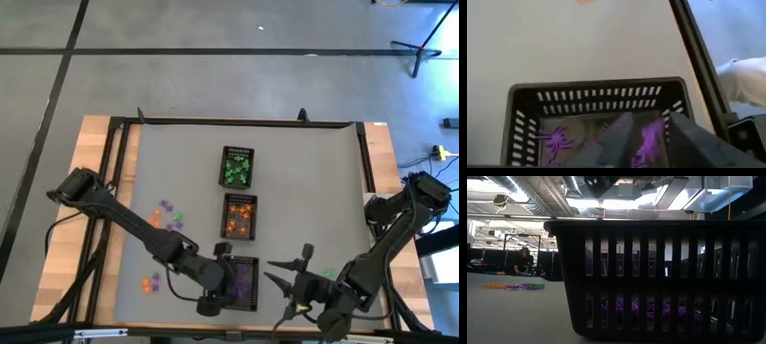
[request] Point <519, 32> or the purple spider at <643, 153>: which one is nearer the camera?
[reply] purple spider at <643, 153>
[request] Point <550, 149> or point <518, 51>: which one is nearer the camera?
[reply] point <550, 149>
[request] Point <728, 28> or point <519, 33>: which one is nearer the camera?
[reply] point <519, 33>
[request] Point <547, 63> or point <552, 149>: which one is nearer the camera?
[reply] point <552, 149>
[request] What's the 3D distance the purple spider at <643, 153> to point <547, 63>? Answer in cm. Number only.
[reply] 15.5
